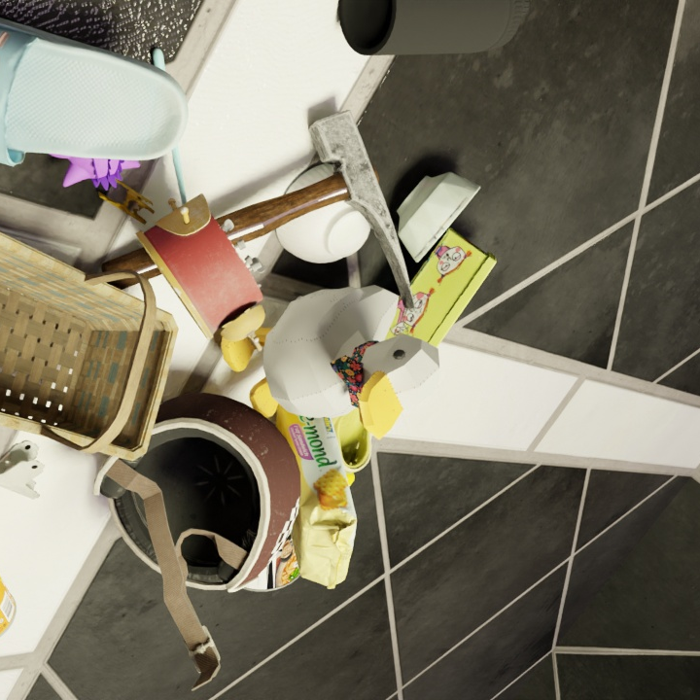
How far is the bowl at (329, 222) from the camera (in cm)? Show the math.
Edges: (303, 170), (352, 255)
Physical span ≈ 11.0 cm
Apparent span = √((352 − 303)² + (255 − 170)²) = 98 px
Focal length ≈ 890 px
Depth = focal length × physical span / apparent span = 890 × 11.0 / 98 = 99.9 cm
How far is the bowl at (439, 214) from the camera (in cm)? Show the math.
Edges: (467, 179), (407, 252)
Physical span ≈ 11.4 cm
Apparent span = √((467 − 407)² + (252 − 179)²) = 94 px
Depth = focal length × physical span / apparent span = 890 × 11.4 / 94 = 107.9 cm
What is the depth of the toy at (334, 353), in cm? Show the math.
Edges: (261, 361), (439, 361)
Physical span ≈ 19.8 cm
Apparent span = 439 − 261 = 178 px
Depth = focal length × physical span / apparent span = 890 × 19.8 / 178 = 99.0 cm
